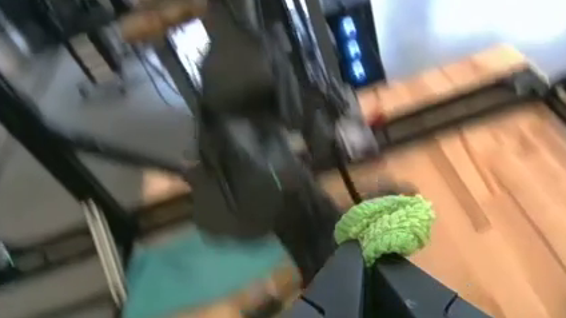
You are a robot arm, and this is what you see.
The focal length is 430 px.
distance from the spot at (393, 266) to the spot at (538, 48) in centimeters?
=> 253 centimeters
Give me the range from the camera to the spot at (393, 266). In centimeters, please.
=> 9 centimeters
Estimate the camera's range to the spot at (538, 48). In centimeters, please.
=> 217 centimeters
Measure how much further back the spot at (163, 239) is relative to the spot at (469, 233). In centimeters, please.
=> 18 centimeters
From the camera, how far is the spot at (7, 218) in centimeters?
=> 248 centimeters
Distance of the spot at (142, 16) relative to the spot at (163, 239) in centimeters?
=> 112 centimeters
